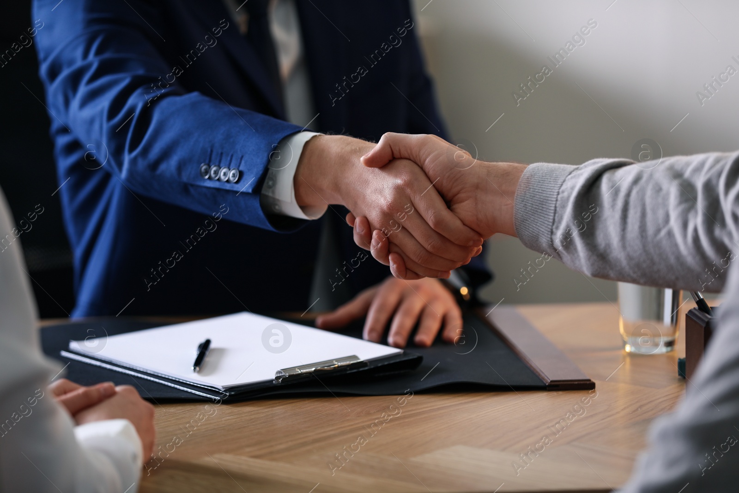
How wide does the hand have to open to take the glass of water at (648, 318)?
A) 30 centimeters
B) 12 centimeters
C) 19 centimeters
D) 7 centimeters
D

will need to grip the white shirt cuff at (284, 179), how wide is it
A) 9 centimeters
B) 2 centimeters
C) 4 centimeters
A

Along its longest axis, how long is the clipboard?
A) 189 centimeters
B) 62 centimeters
C) 36 centimeters
D) 109 centimeters
C

What's the camera depth reading for the clipboard?
A) 806 centimeters
B) 403 centimeters
C) 201 centimeters
D) 101 centimeters
D

Which lies at a shorter distance from the camera: the metal clipboard clip or the white shirt cuff at (284, 179)?
A) the metal clipboard clip
B) the white shirt cuff
A

